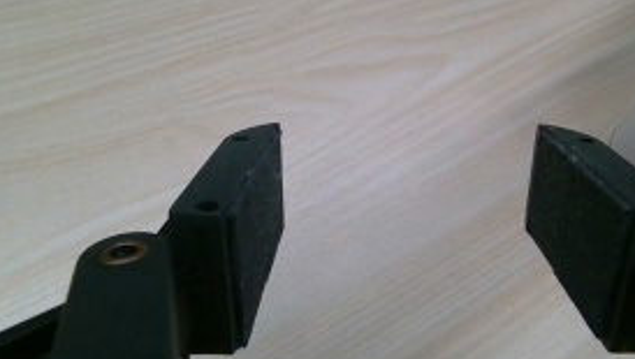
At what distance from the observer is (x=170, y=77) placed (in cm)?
22.1

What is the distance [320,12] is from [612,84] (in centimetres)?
14.9

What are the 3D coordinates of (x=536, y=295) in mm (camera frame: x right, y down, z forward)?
(79, 42, 174)

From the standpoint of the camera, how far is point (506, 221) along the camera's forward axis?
190 millimetres

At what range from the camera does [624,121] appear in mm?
205

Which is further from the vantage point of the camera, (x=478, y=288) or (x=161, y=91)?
(x=161, y=91)

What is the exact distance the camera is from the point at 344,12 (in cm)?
24.9

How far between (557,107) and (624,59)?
60mm

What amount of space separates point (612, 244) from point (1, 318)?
17.2 cm

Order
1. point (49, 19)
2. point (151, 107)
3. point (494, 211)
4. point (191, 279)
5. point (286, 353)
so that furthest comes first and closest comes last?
1. point (49, 19)
2. point (151, 107)
3. point (494, 211)
4. point (286, 353)
5. point (191, 279)

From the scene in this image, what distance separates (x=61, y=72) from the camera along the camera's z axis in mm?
219

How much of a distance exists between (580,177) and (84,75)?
0.657 feet

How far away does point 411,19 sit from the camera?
0.818 feet

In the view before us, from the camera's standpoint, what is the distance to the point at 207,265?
80 mm

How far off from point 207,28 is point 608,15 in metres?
0.215

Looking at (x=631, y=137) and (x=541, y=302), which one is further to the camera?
(x=631, y=137)

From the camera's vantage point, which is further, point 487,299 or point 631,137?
point 631,137

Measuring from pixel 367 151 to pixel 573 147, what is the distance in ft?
0.374

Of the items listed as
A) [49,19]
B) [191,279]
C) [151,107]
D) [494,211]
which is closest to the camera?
[191,279]

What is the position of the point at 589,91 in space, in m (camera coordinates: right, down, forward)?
(0.132, -0.043, 0.229)

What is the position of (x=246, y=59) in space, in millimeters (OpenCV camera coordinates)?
(-31, -54, 229)

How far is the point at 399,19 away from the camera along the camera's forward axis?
0.816 feet

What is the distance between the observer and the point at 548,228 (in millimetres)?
106
